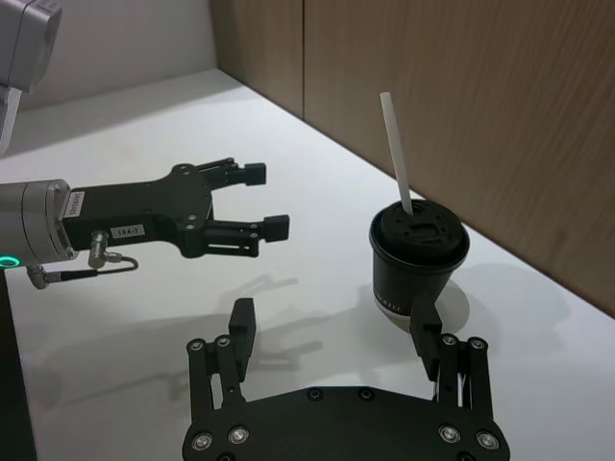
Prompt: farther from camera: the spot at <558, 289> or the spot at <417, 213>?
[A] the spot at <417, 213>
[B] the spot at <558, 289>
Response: [B]

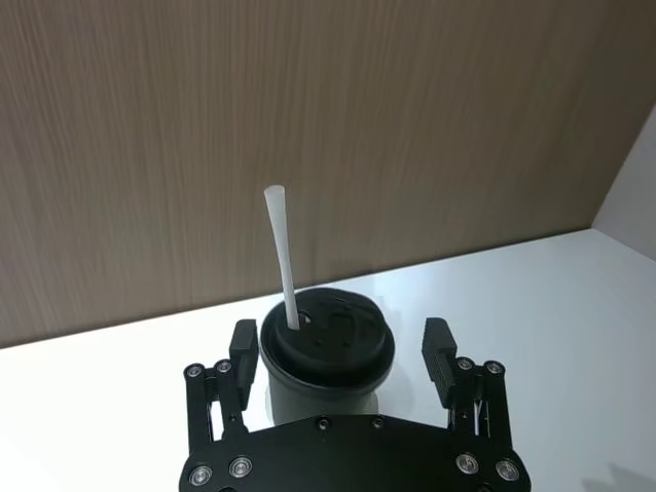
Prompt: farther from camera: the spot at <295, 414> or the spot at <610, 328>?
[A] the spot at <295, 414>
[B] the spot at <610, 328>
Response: [B]

